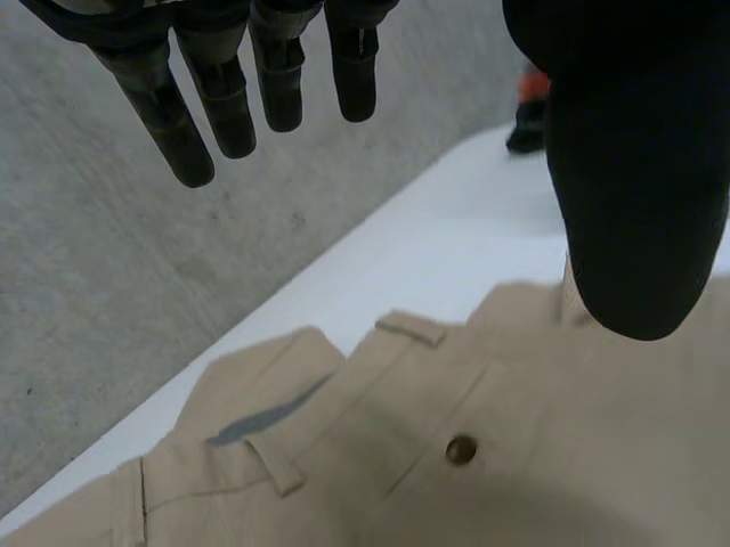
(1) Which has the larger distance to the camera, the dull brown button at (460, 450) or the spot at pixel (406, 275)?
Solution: The spot at pixel (406, 275) is farther.
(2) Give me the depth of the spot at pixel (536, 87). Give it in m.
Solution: I'd say 0.609m.
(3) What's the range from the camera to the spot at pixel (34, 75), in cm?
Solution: 52.7cm, roughly.
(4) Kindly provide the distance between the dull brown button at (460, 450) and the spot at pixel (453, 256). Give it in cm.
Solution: Around 25.9cm.
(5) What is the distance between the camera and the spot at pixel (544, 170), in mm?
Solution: It's 556mm away.
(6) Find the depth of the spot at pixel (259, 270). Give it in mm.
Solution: Roughly 696mm from the viewpoint.
